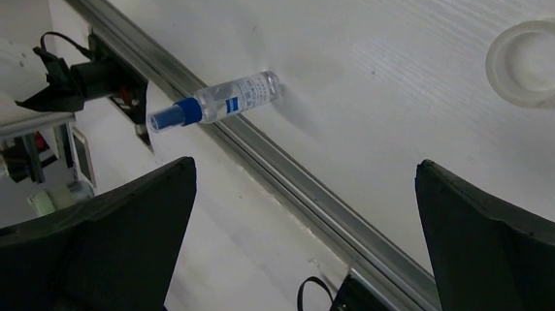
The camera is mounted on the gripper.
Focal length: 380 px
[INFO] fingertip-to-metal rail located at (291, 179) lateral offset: Left by 2.6 cm.
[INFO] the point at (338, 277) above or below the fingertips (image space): Below.
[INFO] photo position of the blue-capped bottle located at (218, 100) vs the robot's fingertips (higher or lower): Higher.
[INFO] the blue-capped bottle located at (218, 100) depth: 34.0 cm.
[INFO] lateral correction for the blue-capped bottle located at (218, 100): Left by 8.5 cm.
